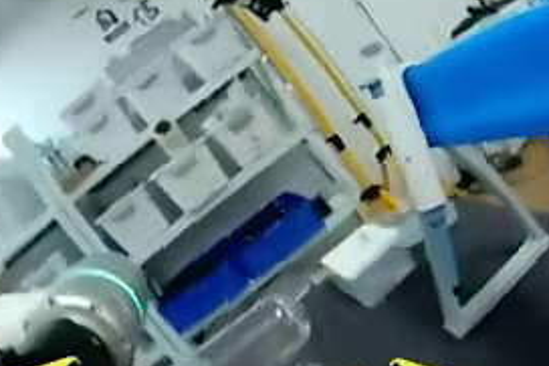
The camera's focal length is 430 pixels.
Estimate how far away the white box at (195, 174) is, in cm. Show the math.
Real size: about 23.6 cm
Edges: (171, 194), (214, 161)
Apparent size = sqrt((214 - 171)^2 + (194 - 161)^2) = 54 px
Distance from the camera = focal length * real size / apparent size = 430 * 23.6 / 54 = 187.9 cm
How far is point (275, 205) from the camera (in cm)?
234.2
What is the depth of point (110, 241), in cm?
197.0
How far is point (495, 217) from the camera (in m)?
0.536
